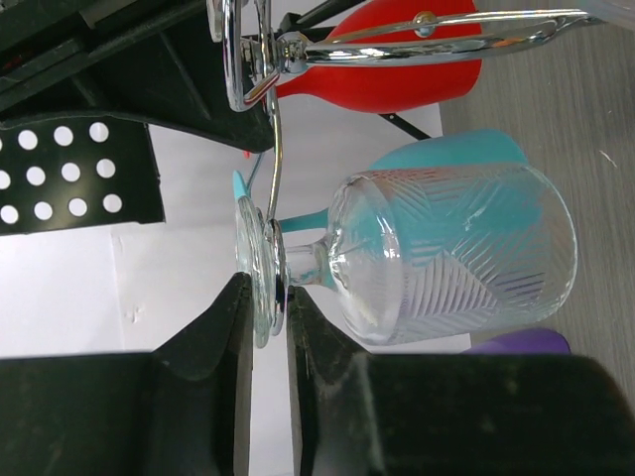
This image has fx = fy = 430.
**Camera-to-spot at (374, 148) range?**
0.761 m

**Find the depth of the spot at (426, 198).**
0.155 m

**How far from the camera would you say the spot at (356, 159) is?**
0.757 m

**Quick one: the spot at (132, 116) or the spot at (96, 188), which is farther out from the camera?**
the spot at (96, 188)

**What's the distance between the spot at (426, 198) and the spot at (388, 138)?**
0.635 m

